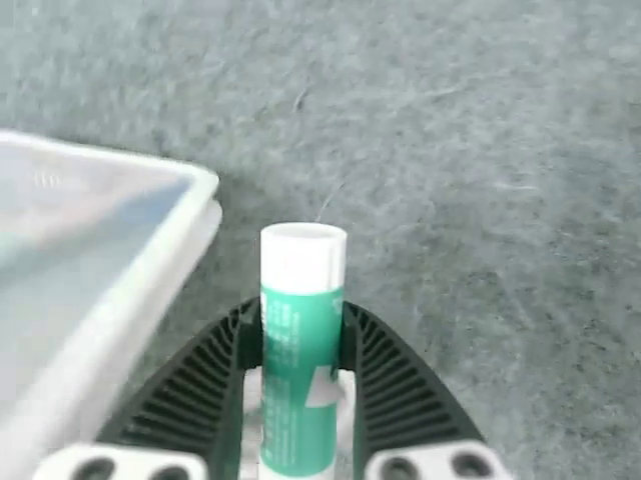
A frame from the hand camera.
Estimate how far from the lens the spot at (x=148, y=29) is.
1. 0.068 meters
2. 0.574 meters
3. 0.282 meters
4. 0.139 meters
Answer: 3.
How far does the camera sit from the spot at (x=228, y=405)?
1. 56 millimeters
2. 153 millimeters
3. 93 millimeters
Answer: 3.
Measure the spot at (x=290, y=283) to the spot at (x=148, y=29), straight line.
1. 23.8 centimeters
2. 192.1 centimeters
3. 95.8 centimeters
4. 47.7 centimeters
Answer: 1.
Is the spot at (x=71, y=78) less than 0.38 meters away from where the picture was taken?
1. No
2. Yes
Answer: 2.
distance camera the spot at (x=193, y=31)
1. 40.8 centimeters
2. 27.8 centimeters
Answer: 2.
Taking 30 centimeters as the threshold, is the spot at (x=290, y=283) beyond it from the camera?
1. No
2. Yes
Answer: 1.
